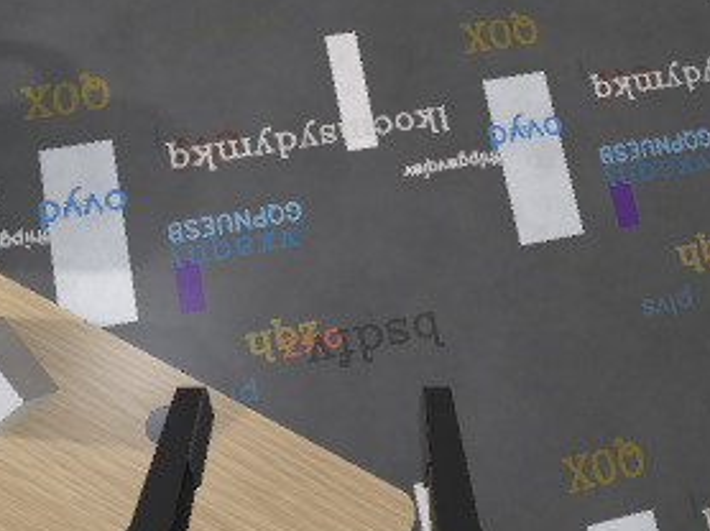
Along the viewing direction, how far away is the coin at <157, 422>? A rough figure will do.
Roughly 0.38m.
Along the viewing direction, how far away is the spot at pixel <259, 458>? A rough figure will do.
Roughly 0.39m.
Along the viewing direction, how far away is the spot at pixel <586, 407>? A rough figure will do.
Roughly 0.41m.
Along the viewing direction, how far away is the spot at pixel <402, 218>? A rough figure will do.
Roughly 0.41m.
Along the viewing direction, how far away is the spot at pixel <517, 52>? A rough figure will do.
Roughly 0.42m.
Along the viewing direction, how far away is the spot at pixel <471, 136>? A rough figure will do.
Roughly 0.41m.
